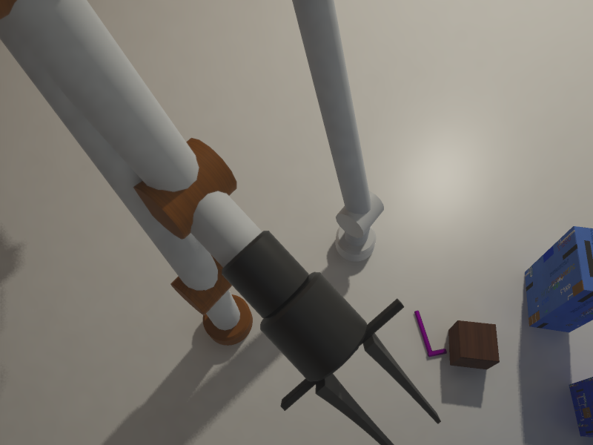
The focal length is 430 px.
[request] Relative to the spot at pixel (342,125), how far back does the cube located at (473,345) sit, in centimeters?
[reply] 10.4 cm.
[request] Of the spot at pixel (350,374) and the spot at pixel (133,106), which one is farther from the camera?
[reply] The spot at pixel (350,374).
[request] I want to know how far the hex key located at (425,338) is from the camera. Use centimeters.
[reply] 68.0 cm.
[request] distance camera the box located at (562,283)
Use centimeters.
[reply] 60.1 cm.
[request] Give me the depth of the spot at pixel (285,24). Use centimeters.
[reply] 108.1 cm.
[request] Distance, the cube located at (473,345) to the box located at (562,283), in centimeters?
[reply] 14.9 cm.
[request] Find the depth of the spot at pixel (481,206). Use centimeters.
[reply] 80.1 cm.
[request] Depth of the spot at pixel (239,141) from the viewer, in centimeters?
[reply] 90.2 cm.
